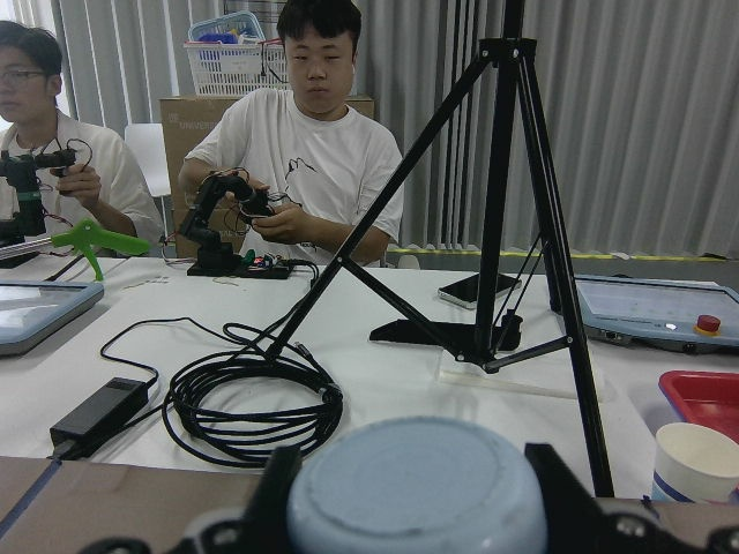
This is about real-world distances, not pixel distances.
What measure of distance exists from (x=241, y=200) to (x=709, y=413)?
96.7 cm

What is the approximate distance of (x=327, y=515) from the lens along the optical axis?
0.114 metres

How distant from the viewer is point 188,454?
0.576 m

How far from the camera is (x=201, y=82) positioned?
2.423 metres

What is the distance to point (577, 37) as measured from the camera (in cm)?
293.5

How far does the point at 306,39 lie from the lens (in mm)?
1255

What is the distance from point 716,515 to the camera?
0.407 meters

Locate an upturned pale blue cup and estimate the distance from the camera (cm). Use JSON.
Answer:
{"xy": [415, 480], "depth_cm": 12.3}

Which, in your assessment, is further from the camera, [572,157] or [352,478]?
[572,157]

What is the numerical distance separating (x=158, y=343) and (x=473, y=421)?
1.553 feet

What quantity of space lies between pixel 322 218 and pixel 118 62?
2.413 metres

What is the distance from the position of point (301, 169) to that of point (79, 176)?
52.0 centimetres

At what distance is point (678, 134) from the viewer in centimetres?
308.3

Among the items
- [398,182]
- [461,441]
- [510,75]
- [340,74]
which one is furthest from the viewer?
[340,74]

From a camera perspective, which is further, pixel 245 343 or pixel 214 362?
pixel 245 343

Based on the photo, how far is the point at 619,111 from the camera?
305.8 centimetres

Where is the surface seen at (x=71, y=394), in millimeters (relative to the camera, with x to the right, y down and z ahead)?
(-378, 147, 672)

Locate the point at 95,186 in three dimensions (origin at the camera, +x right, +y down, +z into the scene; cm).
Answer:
(-63.8, -20.9, 123.7)
